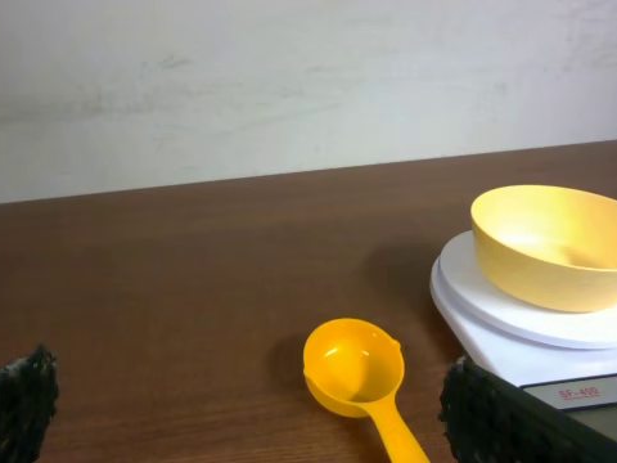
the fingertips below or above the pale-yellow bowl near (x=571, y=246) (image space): below
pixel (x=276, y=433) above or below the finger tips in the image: below
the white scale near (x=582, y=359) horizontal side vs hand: right
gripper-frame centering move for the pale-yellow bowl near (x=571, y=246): 0.256 metres to the right, 0.086 metres down
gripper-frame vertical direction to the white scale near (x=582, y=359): down
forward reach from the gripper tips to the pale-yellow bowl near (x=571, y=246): 0.227 metres
